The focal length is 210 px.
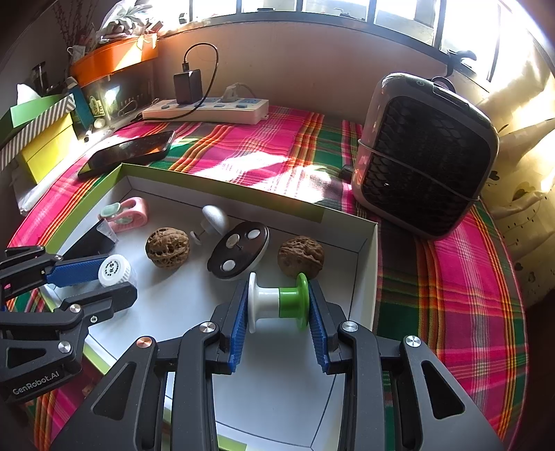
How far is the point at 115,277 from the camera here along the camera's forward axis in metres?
0.112

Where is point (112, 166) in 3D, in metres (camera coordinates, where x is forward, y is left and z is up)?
(0.218, 0.224, 0.091)

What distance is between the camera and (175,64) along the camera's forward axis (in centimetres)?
37.9

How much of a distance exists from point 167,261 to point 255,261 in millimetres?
60

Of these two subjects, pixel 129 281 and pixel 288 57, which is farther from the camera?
pixel 288 57

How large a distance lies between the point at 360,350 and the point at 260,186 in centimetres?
17.0

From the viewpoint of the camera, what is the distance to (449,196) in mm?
126

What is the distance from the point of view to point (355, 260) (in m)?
0.152

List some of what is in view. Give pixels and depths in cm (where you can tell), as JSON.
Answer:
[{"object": "black round disc", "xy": [239, 250], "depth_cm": 13.0}, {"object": "orange tray", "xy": [114, 59]}, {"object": "grey knob", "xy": [215, 217], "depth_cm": 14.1}, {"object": "small heater", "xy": [423, 156], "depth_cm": 12.3}]

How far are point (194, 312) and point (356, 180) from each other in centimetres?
16.7

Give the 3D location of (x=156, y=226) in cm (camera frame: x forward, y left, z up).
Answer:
(16.3, 10.3, 0.5)

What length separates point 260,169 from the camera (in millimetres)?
222

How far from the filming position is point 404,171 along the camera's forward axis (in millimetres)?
139

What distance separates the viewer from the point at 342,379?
97mm

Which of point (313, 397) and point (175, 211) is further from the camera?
point (175, 211)

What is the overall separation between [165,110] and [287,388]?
0.440 m

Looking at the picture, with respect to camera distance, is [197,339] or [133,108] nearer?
[197,339]

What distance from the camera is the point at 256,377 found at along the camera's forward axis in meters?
0.100
